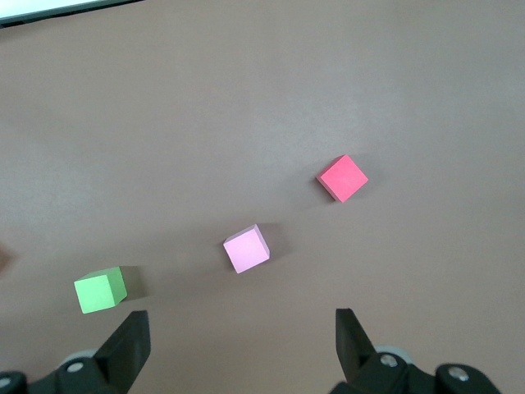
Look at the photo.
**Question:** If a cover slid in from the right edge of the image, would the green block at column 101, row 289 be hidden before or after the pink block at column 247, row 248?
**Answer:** after

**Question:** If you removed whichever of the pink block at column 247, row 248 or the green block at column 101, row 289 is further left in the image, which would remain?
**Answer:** the pink block

